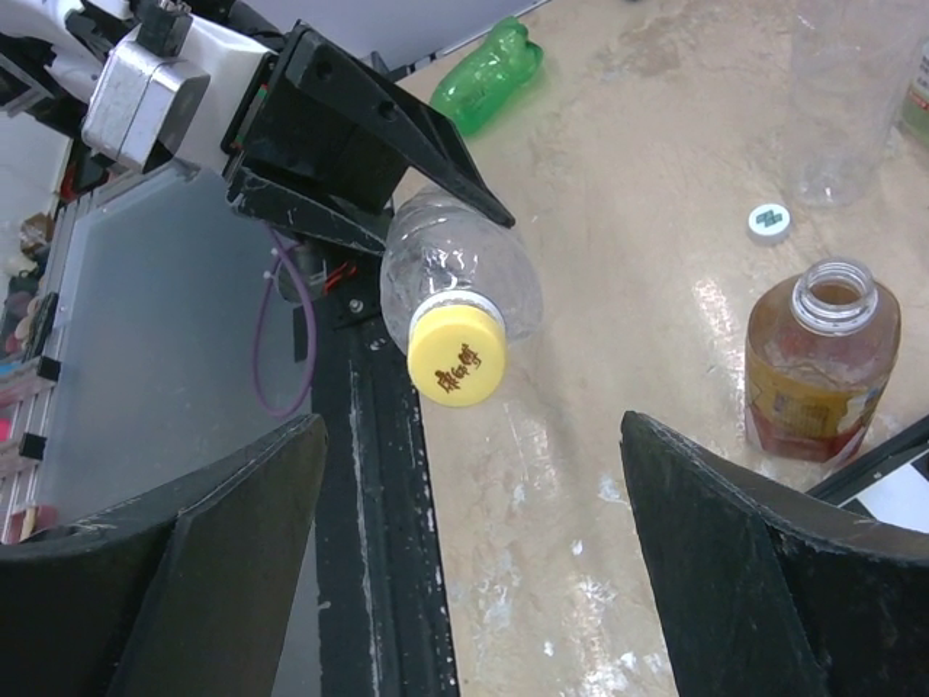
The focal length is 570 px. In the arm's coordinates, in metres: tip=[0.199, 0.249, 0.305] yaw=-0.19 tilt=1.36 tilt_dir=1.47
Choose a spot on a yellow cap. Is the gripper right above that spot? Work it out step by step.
Yellow cap: at (456, 359)
Where the gripper would land: (641, 556)
Error right in the picture ≈ -0.005 m
Error up in the picture ≈ 0.022 m
Picture right, in the arm's axes = (cos(yaw), sin(yaw)) = (cos(-0.19), sin(-0.19)) = (0.982, -0.189)
Picture up, in the arm's axes = (-sin(yaw), cos(yaw)) = (0.189, 0.982)
Move = error right × picture right + error up × picture up = -0.005 × (0.982, -0.189) + 0.022 × (0.189, 0.982) = (-0.001, 0.023) m
Target = tip + move = (0.199, 0.249) + (-0.001, 0.023) = (0.198, 0.272) m
Distance to move = √((-0.001)² + 0.023²) = 0.023 m
Lined up (within 0.02 m)? 0.023 ≥ 0.02, so no
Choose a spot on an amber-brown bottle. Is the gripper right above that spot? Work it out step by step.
Amber-brown bottle: at (823, 330)
Where the gripper would land: (641, 556)
Error right in the picture ≈ 0.110 m
Error up in the picture ≈ 0.066 m
Picture right, in the arm's axes = (cos(yaw), sin(yaw)) = (cos(-0.19), sin(-0.19)) = (0.982, -0.189)
Picture up, in the arm's axes = (-sin(yaw), cos(yaw)) = (0.189, 0.982)
Move = error right × picture right + error up × picture up = 0.110 × (0.982, -0.189) + 0.066 × (0.189, 0.982) = (0.120, 0.044) m
Target = tip + move = (0.199, 0.249) + (0.120, 0.044) = (0.319, 0.293) m
Distance to move = √(0.120² + 0.044²) = 0.128 m
Lined up (within 0.02 m)? 0.128 ≥ 0.02, so no
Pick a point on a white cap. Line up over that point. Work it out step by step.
White cap: at (770, 221)
Where the gripper would land: (641, 556)
Error right in the picture ≈ 0.128 m
Error up in the picture ≈ 0.233 m
Picture right, in the arm's axes = (cos(yaw), sin(yaw)) = (cos(-0.19), sin(-0.19)) = (0.982, -0.189)
Picture up, in the arm's axes = (-sin(yaw), cos(yaw)) = (0.189, 0.982)
Move = error right × picture right + error up × picture up = 0.128 × (0.982, -0.189) + 0.233 × (0.189, 0.982) = (0.170, 0.205) m
Target = tip + move = (0.199, 0.249) + (0.170, 0.205) = (0.369, 0.454) m
Distance to move = √(0.170² + 0.205²) = 0.266 m
Lined up before the move (within 0.02 m)? 0.266 ≥ 0.02, so no
